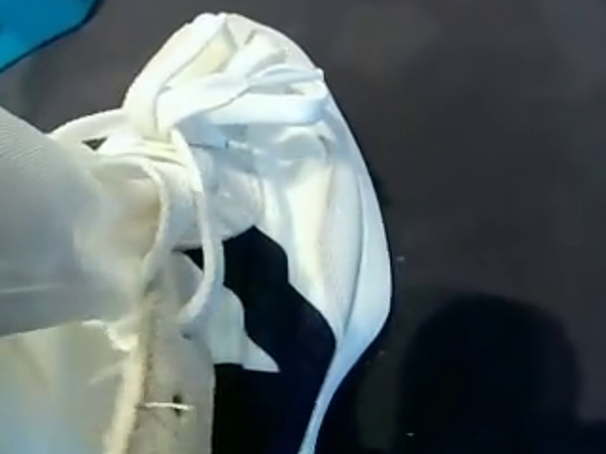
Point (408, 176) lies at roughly 164 mm from the camera.
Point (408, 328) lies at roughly 144 mm from the camera.
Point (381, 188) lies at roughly 166 mm from the camera.
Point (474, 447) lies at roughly 121 mm from the camera.
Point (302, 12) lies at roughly 215 mm from the camera.
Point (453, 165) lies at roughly 160 mm from the camera.
